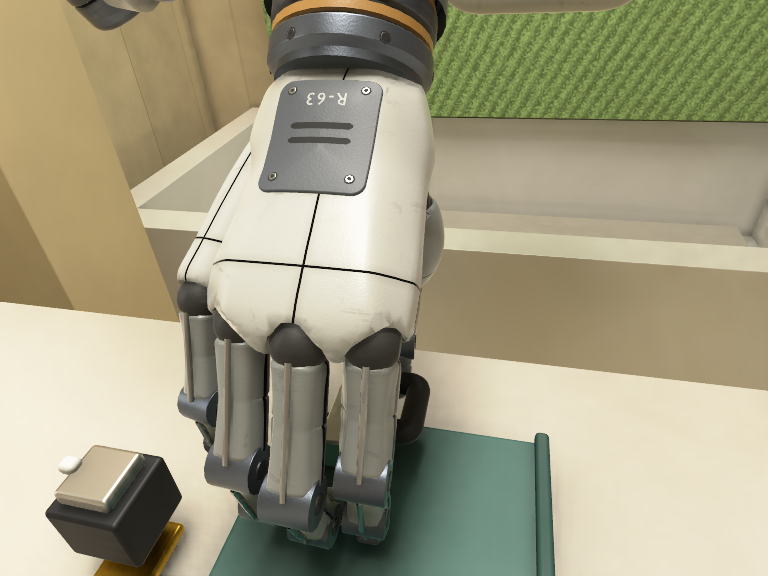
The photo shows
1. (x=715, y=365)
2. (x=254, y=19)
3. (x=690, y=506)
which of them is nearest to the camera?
(x=690, y=506)

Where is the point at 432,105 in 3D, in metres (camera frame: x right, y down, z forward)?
(0.158, -0.595, 1.630)

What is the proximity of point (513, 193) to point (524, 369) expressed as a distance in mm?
1651

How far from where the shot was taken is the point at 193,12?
5.990ft

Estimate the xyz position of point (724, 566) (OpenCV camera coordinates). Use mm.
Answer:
(131, 107, 192)

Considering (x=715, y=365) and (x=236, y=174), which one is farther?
(x=715, y=365)

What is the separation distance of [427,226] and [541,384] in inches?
5.70

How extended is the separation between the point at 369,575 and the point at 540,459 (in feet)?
0.27

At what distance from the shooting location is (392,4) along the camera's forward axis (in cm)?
15.8

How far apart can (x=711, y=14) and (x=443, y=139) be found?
0.82 meters

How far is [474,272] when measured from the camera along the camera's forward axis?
3.418 ft

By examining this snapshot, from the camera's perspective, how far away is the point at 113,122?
1.54 m

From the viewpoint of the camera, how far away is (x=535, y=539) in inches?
7.34

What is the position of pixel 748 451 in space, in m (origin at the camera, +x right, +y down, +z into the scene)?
(0.169, 0.076, 0.232)

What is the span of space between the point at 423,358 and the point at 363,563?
0.13m

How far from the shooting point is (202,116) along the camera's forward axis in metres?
1.99

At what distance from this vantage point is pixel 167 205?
4.522 feet

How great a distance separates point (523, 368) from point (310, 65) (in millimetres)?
197

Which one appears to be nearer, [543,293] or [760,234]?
[543,293]

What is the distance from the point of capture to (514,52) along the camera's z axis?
1.49m

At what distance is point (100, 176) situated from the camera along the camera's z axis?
0.68 metres

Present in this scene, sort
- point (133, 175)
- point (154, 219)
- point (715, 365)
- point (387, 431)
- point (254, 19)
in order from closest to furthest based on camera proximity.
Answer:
point (387, 431), point (715, 365), point (154, 219), point (133, 175), point (254, 19)

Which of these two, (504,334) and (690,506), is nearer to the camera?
(690,506)
